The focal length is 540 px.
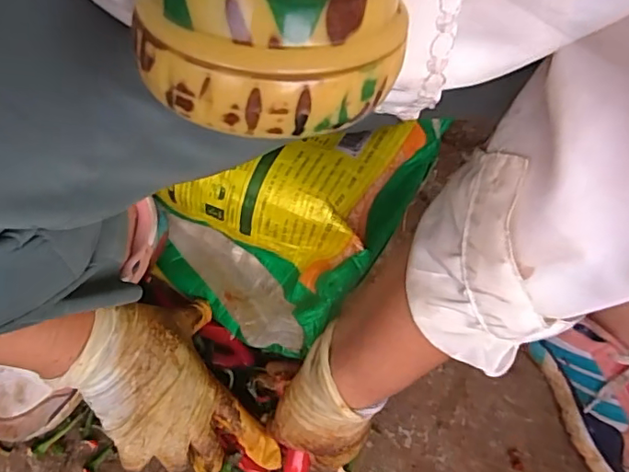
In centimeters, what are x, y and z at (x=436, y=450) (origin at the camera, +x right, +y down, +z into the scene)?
(9.8, 18.0, 46.6)

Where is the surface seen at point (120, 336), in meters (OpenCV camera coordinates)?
(-0.133, 0.069, 0.353)

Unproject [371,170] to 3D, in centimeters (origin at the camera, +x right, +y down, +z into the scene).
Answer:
(3.9, -4.7, 43.0)

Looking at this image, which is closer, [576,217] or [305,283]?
[576,217]

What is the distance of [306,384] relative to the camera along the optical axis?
0.347 m

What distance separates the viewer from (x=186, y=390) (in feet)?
1.244

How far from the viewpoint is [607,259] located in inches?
9.73

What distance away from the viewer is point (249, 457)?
1.336 ft

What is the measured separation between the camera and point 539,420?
1.623 ft

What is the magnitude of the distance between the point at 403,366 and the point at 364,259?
10.3 cm

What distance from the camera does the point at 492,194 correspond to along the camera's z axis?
10.36 inches

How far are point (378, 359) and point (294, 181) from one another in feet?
0.487

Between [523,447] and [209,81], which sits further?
[523,447]

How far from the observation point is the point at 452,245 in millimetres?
281

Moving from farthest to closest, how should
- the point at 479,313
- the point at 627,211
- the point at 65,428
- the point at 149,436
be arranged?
the point at 65,428
the point at 149,436
the point at 479,313
the point at 627,211

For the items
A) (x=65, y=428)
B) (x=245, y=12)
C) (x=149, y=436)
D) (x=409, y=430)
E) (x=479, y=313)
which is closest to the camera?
(x=245, y=12)

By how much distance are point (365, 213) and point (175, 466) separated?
0.784 feet

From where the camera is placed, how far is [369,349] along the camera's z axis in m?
0.317

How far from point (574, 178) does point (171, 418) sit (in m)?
0.283

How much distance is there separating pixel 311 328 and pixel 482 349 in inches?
5.18

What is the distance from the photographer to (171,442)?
37.2 centimetres

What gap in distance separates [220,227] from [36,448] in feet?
0.765
